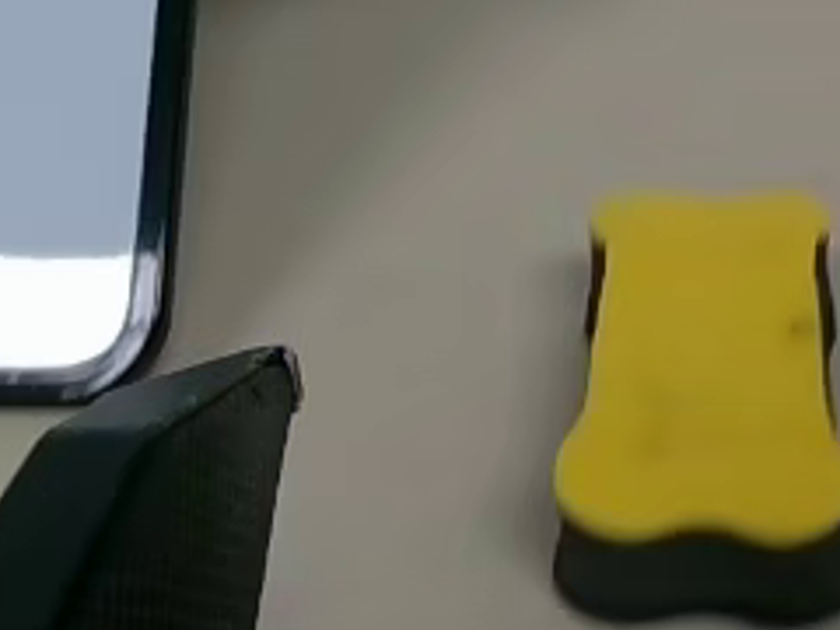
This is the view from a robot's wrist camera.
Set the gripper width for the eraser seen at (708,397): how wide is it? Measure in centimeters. About 3.7cm, judging by the image.
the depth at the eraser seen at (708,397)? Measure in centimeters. Depth: 20.0cm.
